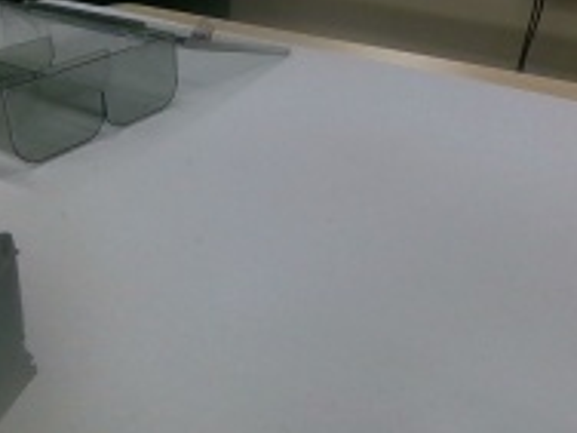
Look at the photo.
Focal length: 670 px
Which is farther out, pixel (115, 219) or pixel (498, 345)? pixel (115, 219)
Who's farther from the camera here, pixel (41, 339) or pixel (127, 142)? pixel (127, 142)
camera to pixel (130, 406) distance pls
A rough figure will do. 20 centimeters
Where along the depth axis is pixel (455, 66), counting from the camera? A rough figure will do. 52 centimeters
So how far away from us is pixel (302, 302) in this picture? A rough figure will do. 25 centimeters
